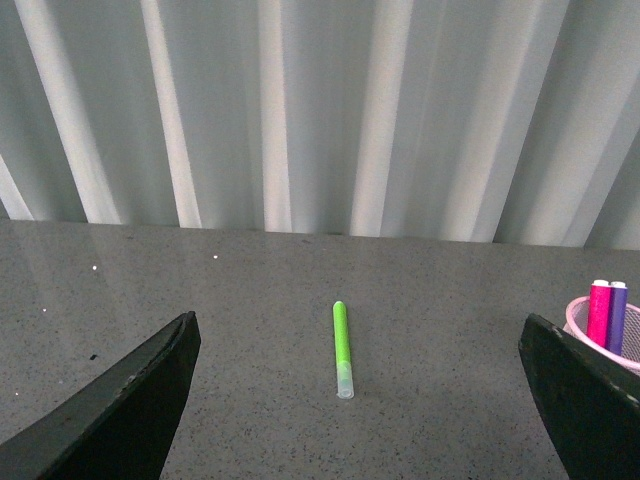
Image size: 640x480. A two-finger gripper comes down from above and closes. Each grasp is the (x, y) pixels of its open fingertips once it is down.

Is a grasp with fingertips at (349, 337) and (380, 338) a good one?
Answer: No

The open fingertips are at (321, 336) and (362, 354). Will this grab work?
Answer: Yes

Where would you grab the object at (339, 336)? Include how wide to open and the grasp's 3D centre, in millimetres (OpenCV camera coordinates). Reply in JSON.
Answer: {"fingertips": [[325, 345], [358, 346]], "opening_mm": 38, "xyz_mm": [26, 114, 457]}

